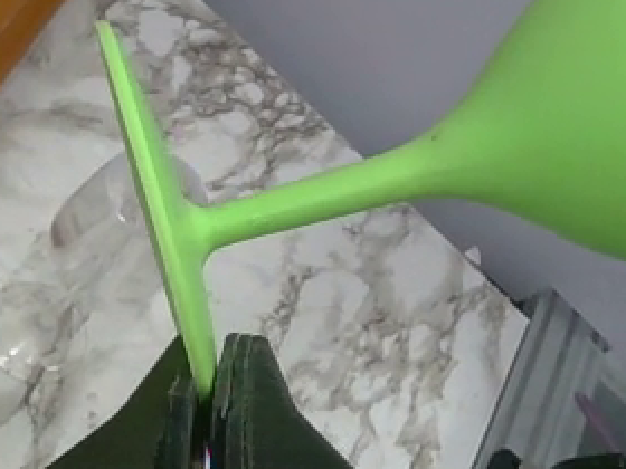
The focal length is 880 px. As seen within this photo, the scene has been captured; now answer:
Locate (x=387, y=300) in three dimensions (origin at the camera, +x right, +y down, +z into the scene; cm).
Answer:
(6.3, 5.6, 75.3)

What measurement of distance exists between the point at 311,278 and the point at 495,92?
0.557 meters

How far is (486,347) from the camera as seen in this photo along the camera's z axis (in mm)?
799

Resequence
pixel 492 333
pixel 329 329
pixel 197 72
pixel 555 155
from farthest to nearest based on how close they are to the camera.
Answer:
pixel 492 333, pixel 197 72, pixel 329 329, pixel 555 155

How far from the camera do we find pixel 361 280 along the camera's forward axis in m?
0.747

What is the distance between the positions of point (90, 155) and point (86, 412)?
0.197 meters

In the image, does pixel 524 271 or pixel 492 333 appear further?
pixel 524 271

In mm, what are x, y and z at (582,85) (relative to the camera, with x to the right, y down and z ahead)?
(45, -25, 149)

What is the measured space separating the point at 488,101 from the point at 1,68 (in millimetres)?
519

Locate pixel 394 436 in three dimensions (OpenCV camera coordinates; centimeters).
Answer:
(6.3, 15.8, 68.6)

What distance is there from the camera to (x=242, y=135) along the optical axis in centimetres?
74.5

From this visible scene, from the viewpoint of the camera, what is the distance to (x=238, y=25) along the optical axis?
857 mm

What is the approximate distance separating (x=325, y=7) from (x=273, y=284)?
28.1 centimetres

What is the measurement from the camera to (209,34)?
783 mm

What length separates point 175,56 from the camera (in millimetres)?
743

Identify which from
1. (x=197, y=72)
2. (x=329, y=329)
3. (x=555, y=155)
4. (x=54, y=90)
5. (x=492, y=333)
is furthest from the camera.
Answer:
(x=492, y=333)

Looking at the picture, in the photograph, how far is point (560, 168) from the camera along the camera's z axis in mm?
151

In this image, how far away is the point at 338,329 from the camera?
2.310 ft

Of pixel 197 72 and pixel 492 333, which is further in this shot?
pixel 492 333

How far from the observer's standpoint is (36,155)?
2.014ft

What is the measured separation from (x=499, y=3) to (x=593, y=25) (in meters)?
0.623

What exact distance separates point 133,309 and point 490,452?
32.7 cm

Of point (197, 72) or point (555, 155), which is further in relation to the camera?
point (197, 72)
